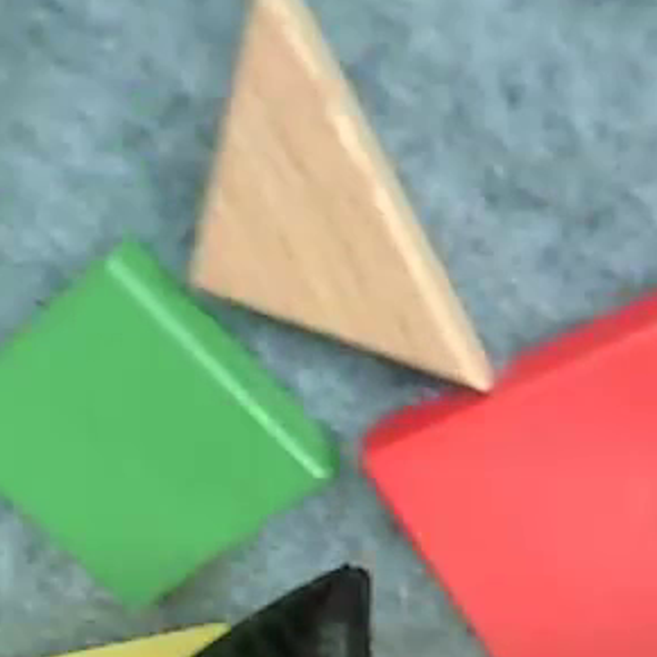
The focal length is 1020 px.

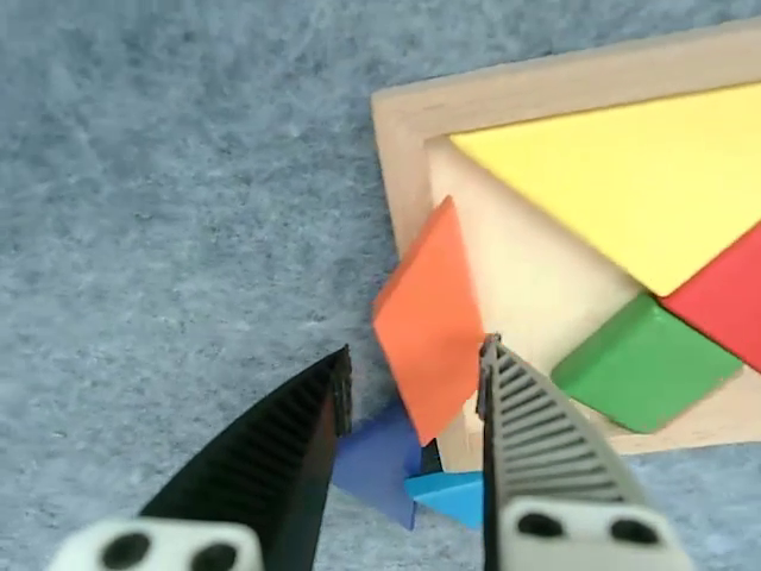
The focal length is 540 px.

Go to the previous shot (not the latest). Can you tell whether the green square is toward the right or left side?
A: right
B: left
B
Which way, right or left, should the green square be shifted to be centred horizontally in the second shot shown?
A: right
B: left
B
